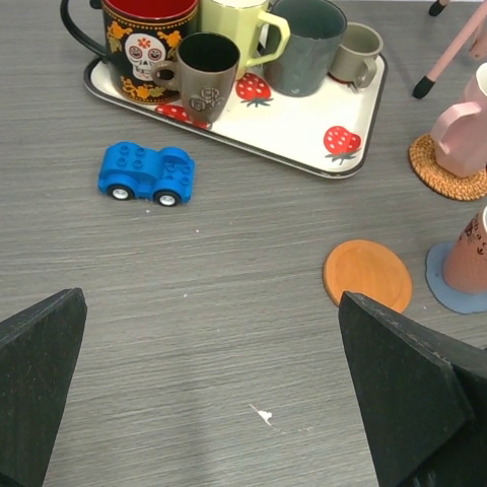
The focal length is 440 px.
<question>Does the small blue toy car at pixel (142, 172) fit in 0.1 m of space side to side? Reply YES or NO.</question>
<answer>YES</answer>
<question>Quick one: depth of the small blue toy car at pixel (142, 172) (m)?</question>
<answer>The depth is 0.435 m.</answer>
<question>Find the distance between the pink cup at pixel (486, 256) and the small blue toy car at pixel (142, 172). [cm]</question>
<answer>My estimate is 32.6 cm.</answer>
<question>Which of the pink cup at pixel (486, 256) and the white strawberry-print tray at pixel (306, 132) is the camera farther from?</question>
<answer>The white strawberry-print tray.</answer>
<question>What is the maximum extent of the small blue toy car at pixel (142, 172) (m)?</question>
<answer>Approximately 0.093 m.</answer>
